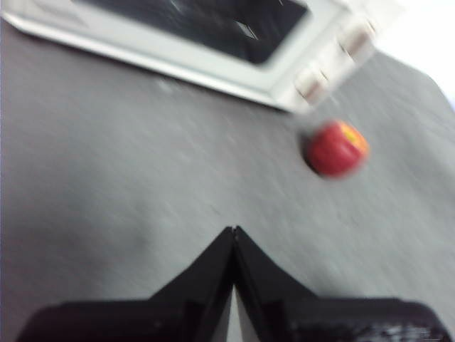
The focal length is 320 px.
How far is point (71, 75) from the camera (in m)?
0.33
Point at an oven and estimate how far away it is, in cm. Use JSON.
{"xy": [214, 43], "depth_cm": 35.2}
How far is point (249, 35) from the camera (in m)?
0.35
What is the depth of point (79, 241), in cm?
25.4
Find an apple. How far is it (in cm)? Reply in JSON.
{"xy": [335, 149], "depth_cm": 41.7}
